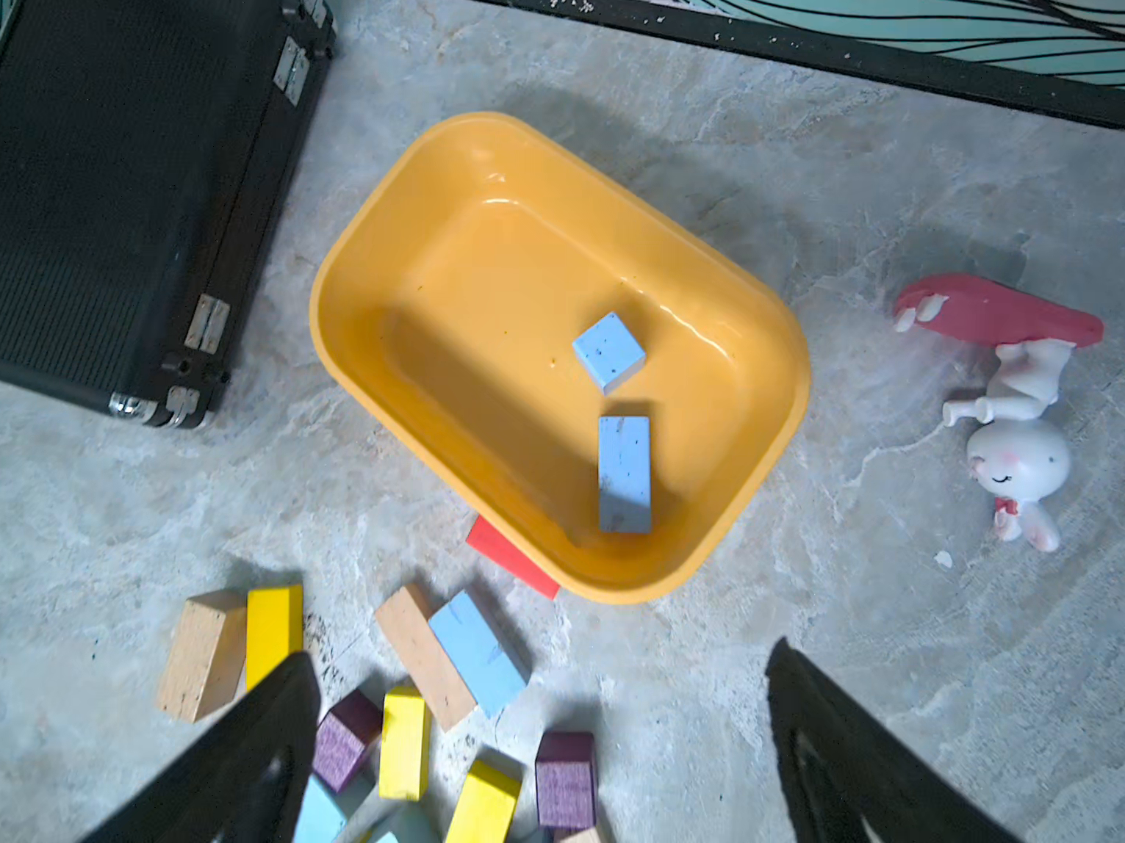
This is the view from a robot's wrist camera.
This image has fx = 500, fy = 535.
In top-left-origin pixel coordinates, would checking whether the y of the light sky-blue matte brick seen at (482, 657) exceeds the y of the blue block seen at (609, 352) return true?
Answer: yes
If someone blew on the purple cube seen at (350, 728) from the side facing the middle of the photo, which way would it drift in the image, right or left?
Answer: left
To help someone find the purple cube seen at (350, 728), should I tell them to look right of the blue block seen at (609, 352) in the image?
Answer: no
